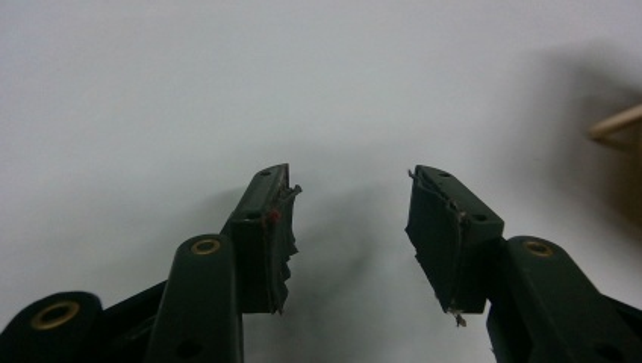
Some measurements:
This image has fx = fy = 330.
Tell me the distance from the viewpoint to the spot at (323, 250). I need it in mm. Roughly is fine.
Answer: 122
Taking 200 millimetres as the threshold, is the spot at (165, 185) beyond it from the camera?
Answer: no
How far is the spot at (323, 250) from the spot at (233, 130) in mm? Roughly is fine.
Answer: 64
